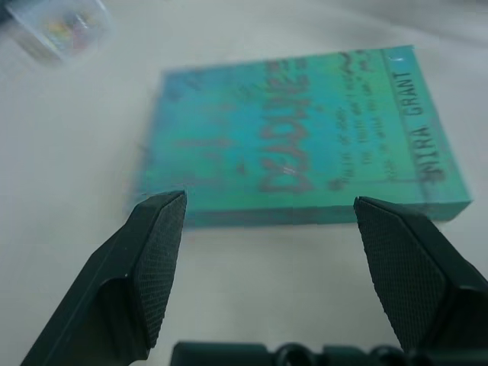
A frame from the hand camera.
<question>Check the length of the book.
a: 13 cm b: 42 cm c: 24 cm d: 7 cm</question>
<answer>c</answer>
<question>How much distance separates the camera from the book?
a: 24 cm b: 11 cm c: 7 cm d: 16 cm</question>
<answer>a</answer>
